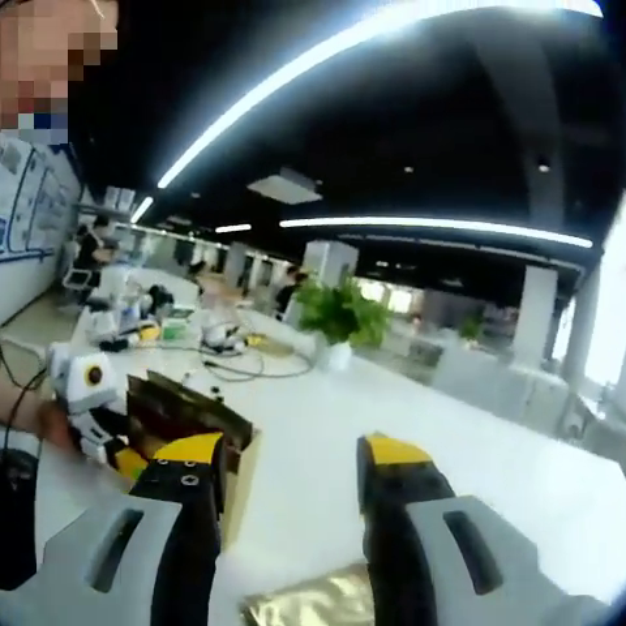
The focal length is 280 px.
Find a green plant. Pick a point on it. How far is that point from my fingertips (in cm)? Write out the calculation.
Where the fingertips would meet: at (310, 426), depth ≈ 12.8 cm
Green plant: at (337, 312), depth ≈ 91.8 cm
Ahead = object depth - fingertip depth = 91.8 - 12.8 = 79.0 cm
Right of the fingertips ≈ 15.6 cm
Down from the fingertips ≈ -6.0 cm
Total distance = √(ahead² + right² + down²) = √(79.0² + 15.6² + (-6.0)²) = 80.7 cm
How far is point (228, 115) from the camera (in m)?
2.10
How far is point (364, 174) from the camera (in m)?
3.28
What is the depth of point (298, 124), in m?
2.52
